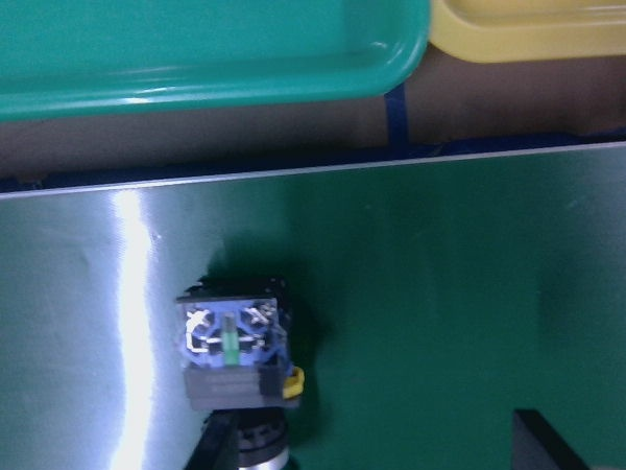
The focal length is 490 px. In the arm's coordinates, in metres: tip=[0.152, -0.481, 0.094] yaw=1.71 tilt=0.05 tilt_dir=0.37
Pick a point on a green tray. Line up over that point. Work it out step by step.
Green tray: at (75, 57)
Going straight down, the gripper lands at: (364, 382)
Gap right in the image ~ -0.129 m
Gap up in the image ~ 0.137 m
Image right, in the arm's axes = (cos(yaw), sin(yaw)) = (cos(1.71), sin(1.71)) = (-0.139, 0.990)
Image up, in the arm's axes = (-sin(yaw), cos(yaw)) = (-0.990, -0.139)
Move = gap right * image right + gap up * image up = -0.129 * (-0.139, 0.990) + 0.137 * (-0.990, -0.139) = (-0.118, -0.147) m
Goal = tip + move = (0.152, -0.481) + (-0.118, -0.147) = (0.034, -0.628) m
Length of the move = sqrt((-0.118)**2 + (-0.147)**2) = 0.189 m
Lined up before moving (within 0.02 m)? 0.189 >= 0.02, so no
